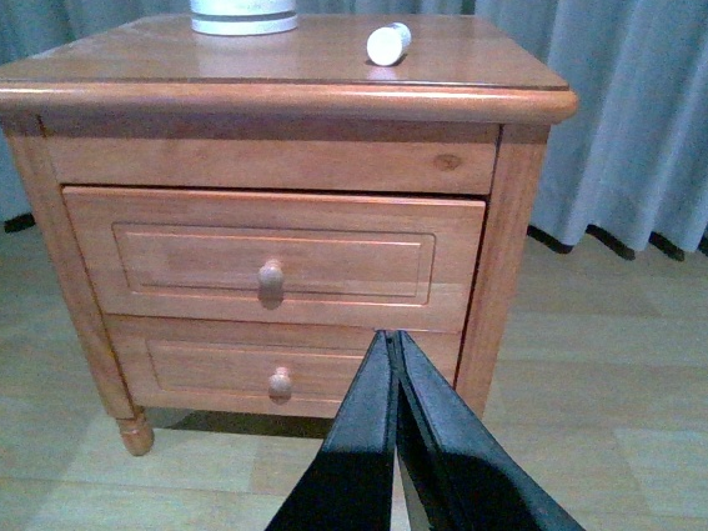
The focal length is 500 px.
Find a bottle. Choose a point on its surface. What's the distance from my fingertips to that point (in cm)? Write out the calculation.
Where the fingertips would meet: pixel (386, 348), depth ≈ 10.0 cm
Bottle: pixel (388, 44), depth ≈ 40.7 cm
Forward = object depth − fingertip depth = 40.7 − 10.0 = 30.7 cm
Right of the fingertips ≈ 2.6 cm
Down from the fingertips ≈ -18.0 cm
Distance = √(forward² + right² + down²) = √(30.7² + 2.6² + (-18.0)²) = 35.7 cm
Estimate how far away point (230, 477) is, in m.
0.64
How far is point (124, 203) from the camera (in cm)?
43.8
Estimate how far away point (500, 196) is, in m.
0.42
